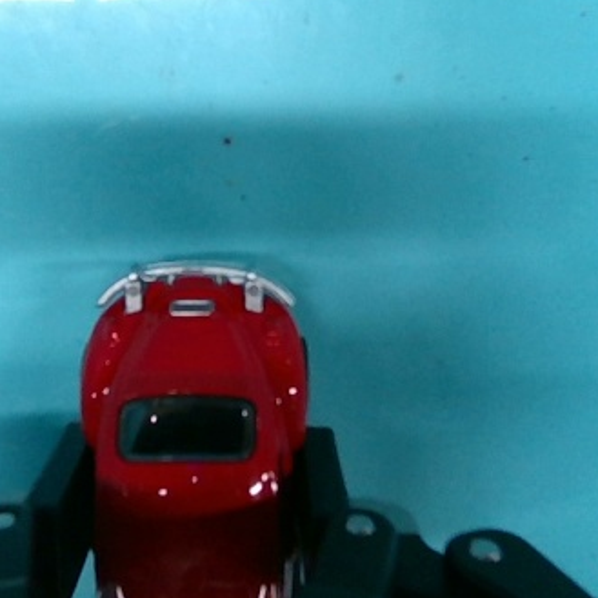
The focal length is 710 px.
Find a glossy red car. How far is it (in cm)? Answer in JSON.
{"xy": [195, 389], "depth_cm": 12.3}
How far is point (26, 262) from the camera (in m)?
0.154
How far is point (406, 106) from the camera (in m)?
0.157
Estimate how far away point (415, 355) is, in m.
0.168
